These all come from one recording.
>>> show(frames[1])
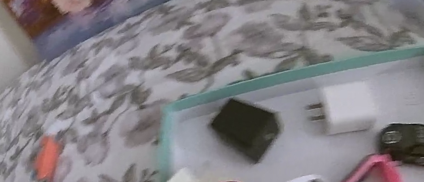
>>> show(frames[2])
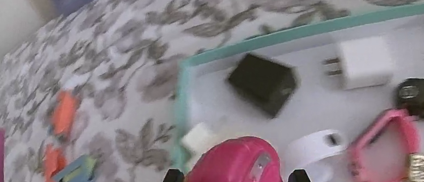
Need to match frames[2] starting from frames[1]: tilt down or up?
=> Down.
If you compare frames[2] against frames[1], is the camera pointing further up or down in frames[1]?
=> Up.
